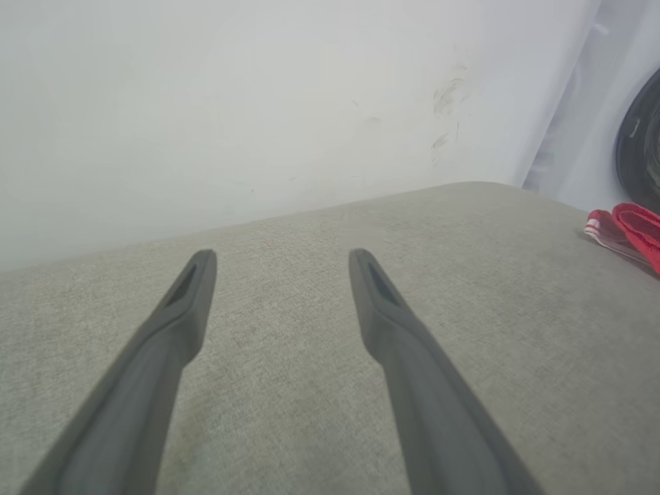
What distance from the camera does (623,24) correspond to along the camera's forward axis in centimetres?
81.3

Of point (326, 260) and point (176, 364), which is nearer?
point (176, 364)

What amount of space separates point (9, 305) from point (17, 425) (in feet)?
0.347

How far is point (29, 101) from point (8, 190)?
9.7 centimetres

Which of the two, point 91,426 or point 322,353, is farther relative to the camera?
point 322,353

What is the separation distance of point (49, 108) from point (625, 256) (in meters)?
0.619

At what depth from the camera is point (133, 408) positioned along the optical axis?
5.8 cm

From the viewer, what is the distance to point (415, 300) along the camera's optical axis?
0.247 metres

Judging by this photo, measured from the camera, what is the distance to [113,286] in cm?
22.4

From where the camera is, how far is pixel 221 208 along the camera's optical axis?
0.484 metres

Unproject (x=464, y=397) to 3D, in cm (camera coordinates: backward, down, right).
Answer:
(-6.6, 2.8, 2.5)

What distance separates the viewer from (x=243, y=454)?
14.0cm

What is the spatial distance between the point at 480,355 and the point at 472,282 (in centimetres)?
8.1

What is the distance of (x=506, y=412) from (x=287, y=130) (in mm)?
431

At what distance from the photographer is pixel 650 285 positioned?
328mm

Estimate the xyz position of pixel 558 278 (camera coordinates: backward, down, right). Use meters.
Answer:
(-0.307, 0.026, 0.194)

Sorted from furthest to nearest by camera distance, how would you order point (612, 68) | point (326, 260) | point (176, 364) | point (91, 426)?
point (612, 68), point (326, 260), point (176, 364), point (91, 426)

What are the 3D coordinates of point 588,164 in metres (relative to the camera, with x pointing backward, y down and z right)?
(-0.966, -0.226, 0.701)

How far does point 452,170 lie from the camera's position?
0.792 m

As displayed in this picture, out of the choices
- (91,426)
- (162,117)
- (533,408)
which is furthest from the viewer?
(162,117)

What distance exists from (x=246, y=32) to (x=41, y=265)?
34.1cm

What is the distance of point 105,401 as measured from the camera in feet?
0.186
